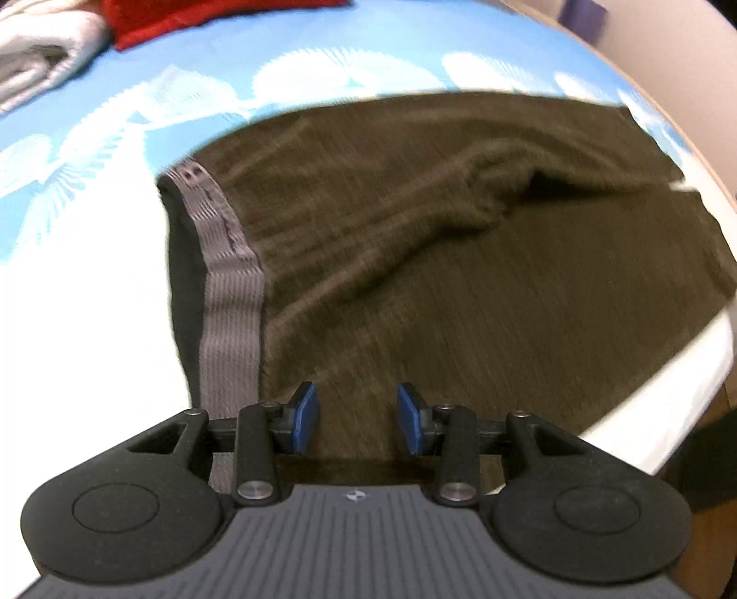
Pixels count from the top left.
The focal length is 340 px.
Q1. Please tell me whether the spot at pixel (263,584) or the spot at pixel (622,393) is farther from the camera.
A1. The spot at pixel (622,393)

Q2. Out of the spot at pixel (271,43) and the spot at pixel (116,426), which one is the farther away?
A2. The spot at pixel (271,43)

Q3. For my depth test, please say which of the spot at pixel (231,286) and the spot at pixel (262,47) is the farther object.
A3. The spot at pixel (262,47)

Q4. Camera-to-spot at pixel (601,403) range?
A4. 0.210 m

